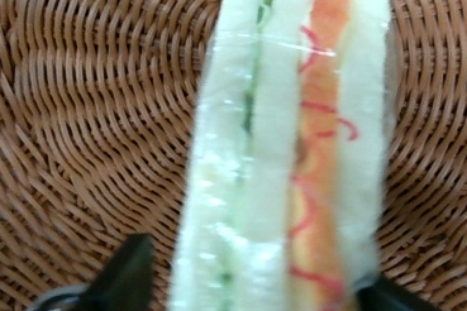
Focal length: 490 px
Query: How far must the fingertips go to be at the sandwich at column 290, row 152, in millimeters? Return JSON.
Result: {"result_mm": 56}
